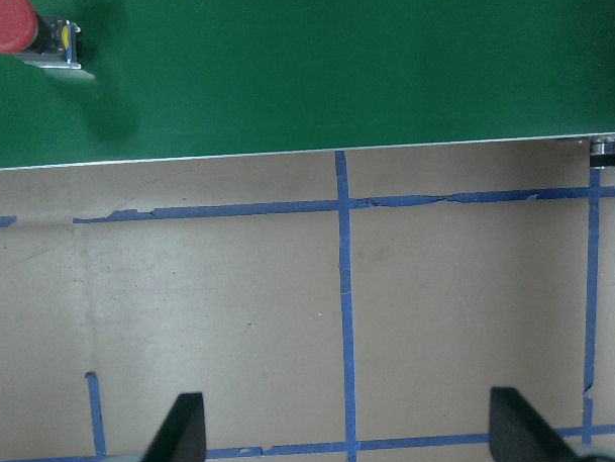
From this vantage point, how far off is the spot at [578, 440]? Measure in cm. around 46.5 cm
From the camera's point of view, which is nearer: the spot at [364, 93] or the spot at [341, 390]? the spot at [364, 93]
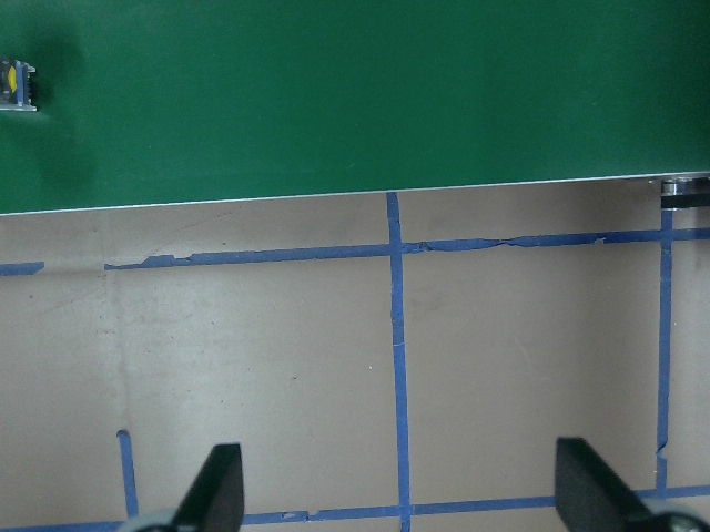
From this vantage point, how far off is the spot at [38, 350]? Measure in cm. around 44.2 cm
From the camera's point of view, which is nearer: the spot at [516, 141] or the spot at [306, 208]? the spot at [516, 141]
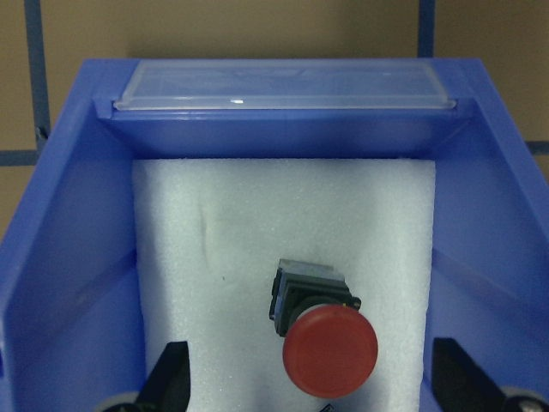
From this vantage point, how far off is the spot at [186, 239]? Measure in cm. around 21.7 cm
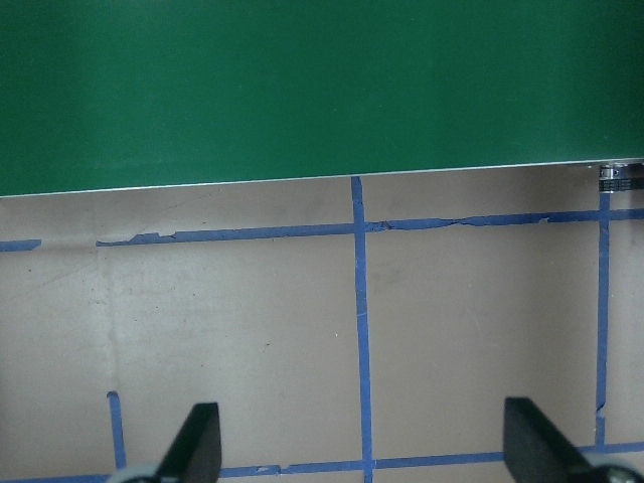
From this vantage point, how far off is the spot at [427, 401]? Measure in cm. around 46.1 cm
